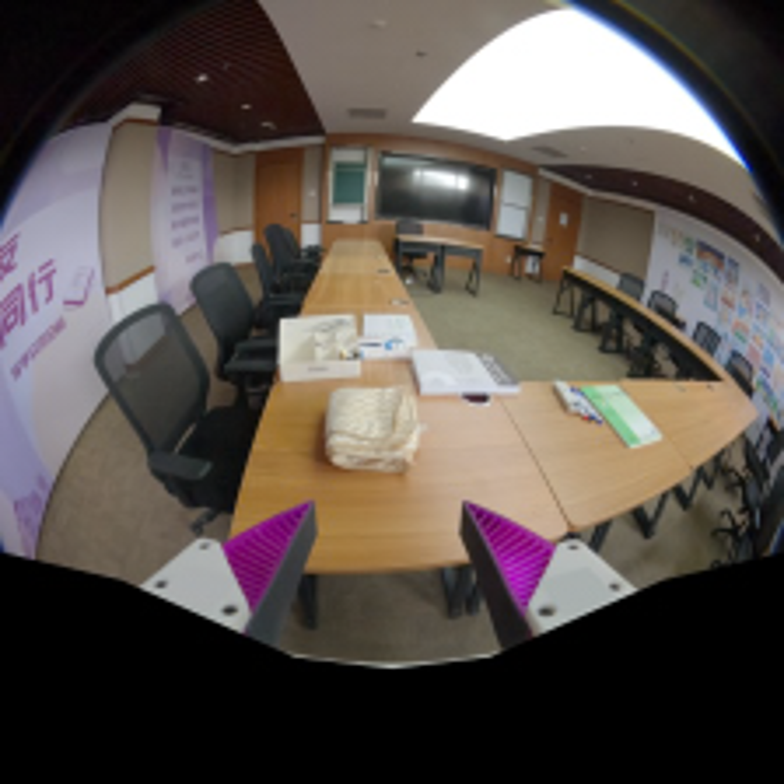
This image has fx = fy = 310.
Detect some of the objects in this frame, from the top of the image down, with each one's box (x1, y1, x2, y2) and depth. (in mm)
- purple banner: [150, 130, 217, 312]; 2602 mm
- wooden door: [256, 150, 301, 242]; 4368 mm
- black television screen: [374, 154, 497, 228]; 4854 mm
- wooden door: [542, 182, 581, 280]; 5194 mm
- black office chair: [396, 217, 430, 276]; 4625 mm
- black office chair: [262, 224, 318, 294]; 2377 mm
- black office chair: [252, 242, 304, 336]; 1877 mm
- black office chair: [189, 262, 276, 406]; 1094 mm
- black office chair: [598, 273, 644, 354]; 3418 mm
- black office chair: [94, 304, 259, 536]; 798 mm
- white box: [276, 315, 360, 382]; 830 mm
- white book: [357, 315, 416, 360]; 968 mm
- white book: [413, 350, 518, 396]; 821 mm
- green book: [581, 385, 662, 448]; 786 mm
- folded beige cloth: [326, 388, 420, 472]; 572 mm

